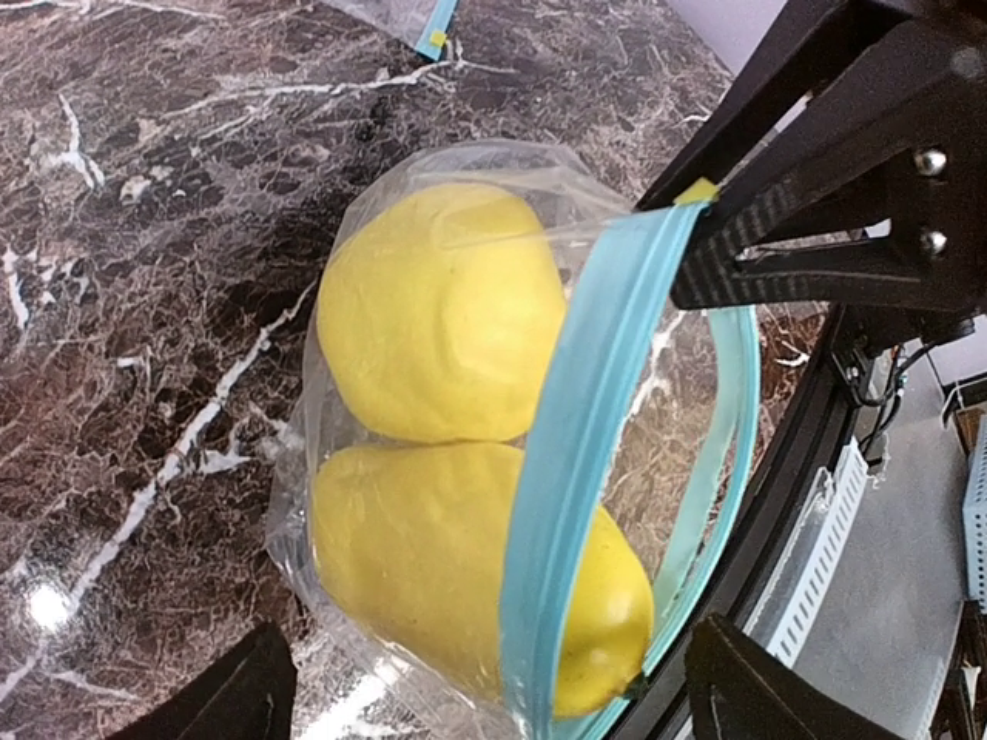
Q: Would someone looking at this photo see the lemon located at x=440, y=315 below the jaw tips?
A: no
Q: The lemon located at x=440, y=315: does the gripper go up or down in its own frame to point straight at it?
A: up
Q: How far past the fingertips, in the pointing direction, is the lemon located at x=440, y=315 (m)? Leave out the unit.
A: 0.051
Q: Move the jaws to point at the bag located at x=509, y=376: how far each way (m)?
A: right 0.004, up 0.036
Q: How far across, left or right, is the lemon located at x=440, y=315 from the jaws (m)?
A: left 0.012
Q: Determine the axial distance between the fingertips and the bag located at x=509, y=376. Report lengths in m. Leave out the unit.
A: 0.049
